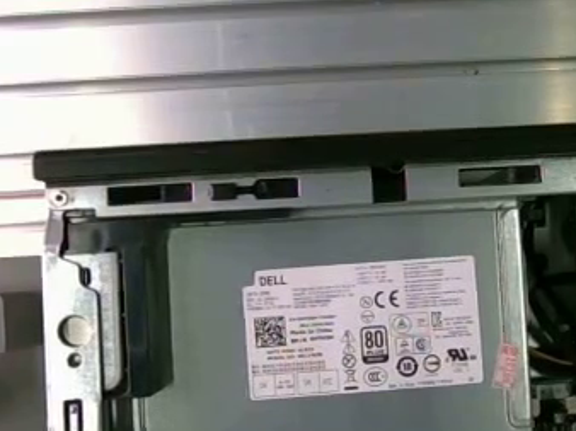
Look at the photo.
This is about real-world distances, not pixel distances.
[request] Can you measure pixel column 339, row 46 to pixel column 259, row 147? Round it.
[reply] 0.19 m
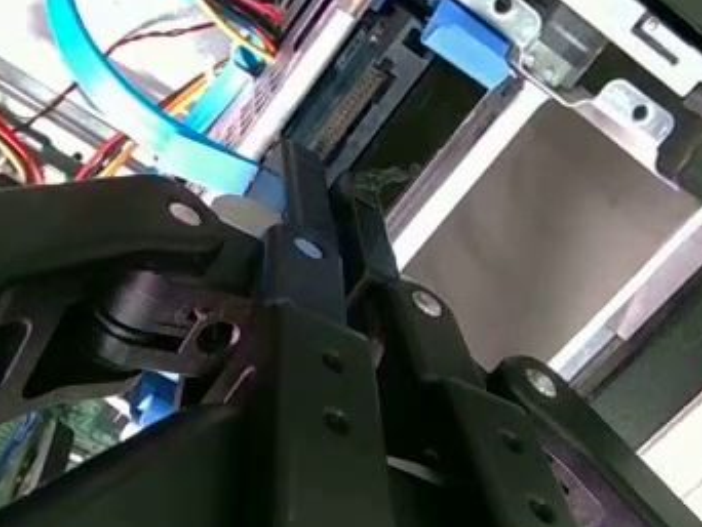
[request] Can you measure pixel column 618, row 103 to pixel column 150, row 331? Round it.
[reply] 0.10 m
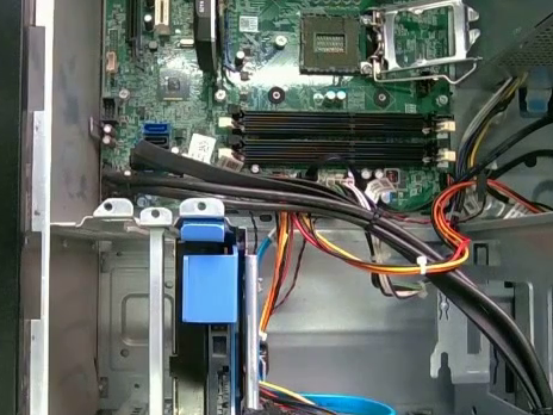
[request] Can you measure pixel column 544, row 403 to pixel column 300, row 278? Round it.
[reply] 0.17 m
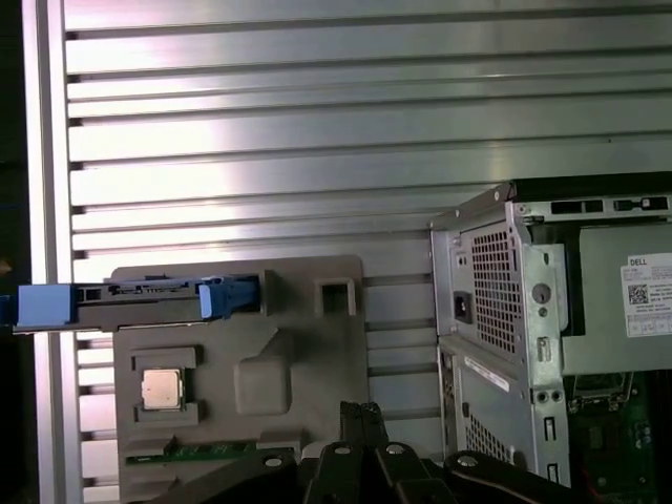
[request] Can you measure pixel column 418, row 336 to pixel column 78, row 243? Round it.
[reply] 0.31 m
